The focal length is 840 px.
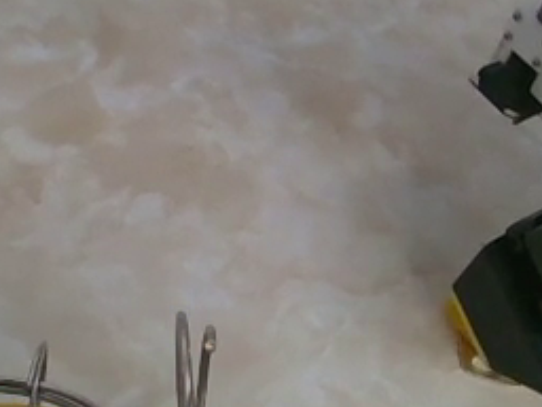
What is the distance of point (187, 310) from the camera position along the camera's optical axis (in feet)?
1.125

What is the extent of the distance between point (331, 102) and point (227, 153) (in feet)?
0.223

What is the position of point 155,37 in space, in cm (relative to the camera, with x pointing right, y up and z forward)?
(-5.9, 8.5, 42.0)

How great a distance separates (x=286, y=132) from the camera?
0.409m

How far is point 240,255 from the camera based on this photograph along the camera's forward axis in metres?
0.364

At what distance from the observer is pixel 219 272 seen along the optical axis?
0.356 m

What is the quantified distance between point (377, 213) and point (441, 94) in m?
0.093

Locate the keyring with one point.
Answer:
[189,386]

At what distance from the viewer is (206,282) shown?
35.2 cm

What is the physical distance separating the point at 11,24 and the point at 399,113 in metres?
0.202

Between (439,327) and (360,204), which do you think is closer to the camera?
(439,327)

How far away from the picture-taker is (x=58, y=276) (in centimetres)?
33.4

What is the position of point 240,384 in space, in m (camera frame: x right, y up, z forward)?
(-0.013, -0.071, 0.332)

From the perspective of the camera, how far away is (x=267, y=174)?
0.392 meters

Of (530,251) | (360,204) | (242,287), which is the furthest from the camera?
(360,204)

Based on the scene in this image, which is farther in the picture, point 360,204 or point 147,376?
point 360,204

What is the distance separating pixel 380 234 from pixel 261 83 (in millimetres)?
97

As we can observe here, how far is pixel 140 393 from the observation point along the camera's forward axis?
0.318 m
